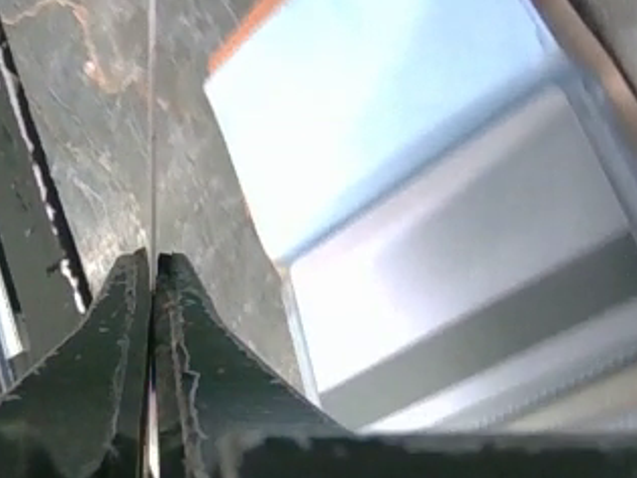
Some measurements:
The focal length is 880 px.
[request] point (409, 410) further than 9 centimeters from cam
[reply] yes
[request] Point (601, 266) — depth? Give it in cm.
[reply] 17.9 centimeters
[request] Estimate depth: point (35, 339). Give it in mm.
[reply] 345 millimeters
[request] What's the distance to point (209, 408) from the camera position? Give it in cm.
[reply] 8.3 centimeters
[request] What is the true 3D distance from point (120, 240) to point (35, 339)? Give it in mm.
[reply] 68 millimeters
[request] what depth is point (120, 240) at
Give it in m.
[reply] 0.311 meters
